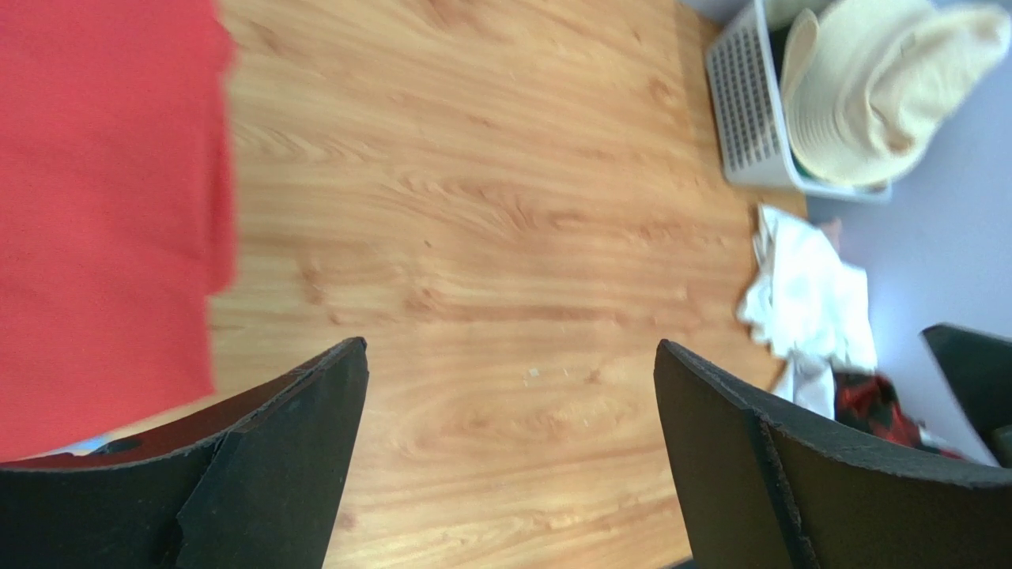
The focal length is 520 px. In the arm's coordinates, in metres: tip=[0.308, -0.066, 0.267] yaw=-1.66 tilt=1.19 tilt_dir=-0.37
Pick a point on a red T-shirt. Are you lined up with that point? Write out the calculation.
Red T-shirt: pixel (107, 201)
Where the gripper would land if lowered straight down: (302, 382)
Gap right in the picture ≈ -0.124 m
Gap up in the picture ≈ 0.101 m
Picture right, in the arm's axes = (cos(yaw), sin(yaw)) = (cos(-1.66), sin(-1.66)) = (-0.089, -0.996)
Picture up, in the arm's axes = (-sin(yaw), cos(yaw)) = (0.996, -0.089)
Move = gap right · picture right + gap up · picture up = -0.124 · (-0.089, -0.996) + 0.101 · (0.996, -0.089) = (0.112, 0.115) m
New position = tip + move = (0.308, -0.066) + (0.112, 0.115) = (0.420, 0.049) m
Length of the move = √(0.112² + 0.115²) = 0.161 m
Lined up (within 0.02 m)? 0.161 ≥ 0.02, so no
